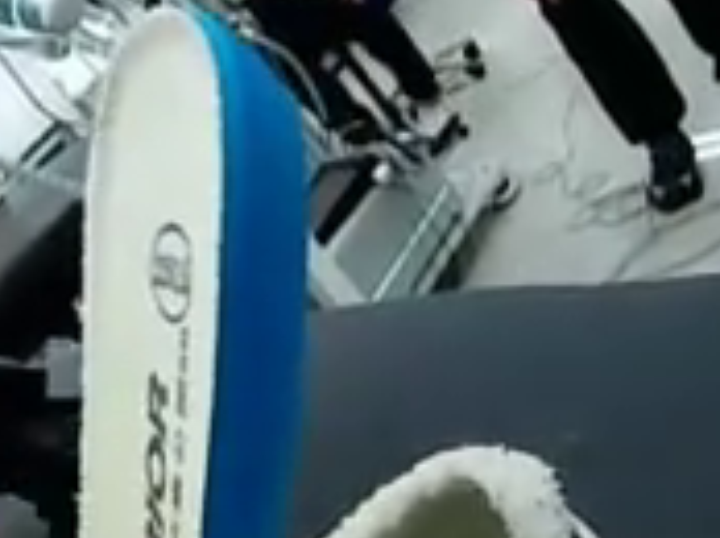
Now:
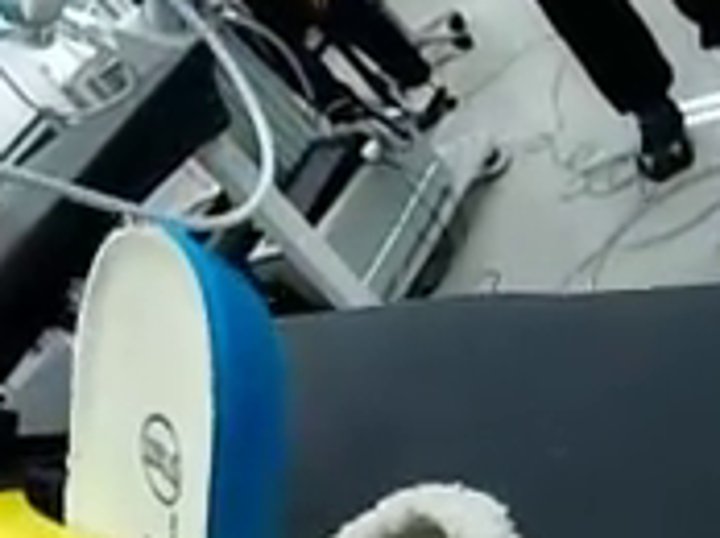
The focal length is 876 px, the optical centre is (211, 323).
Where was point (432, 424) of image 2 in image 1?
[447, 411]
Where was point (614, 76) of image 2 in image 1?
[627, 105]
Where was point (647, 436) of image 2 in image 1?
[670, 418]
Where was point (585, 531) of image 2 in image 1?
[615, 509]
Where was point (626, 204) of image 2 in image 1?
[635, 235]
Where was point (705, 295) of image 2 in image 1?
out of view
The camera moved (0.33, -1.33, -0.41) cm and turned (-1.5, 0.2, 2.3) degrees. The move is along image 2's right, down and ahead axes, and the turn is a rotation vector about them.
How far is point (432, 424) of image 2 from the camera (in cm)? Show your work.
Same point in image 1: (447, 411)
Lens distortion: too large to triangulate
Depth by eye ≈ 25.2 cm
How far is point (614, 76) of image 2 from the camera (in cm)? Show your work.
Same point in image 1: (627, 105)
Lens distortion: too large to triangulate
Depth by eye ≈ 144.2 cm
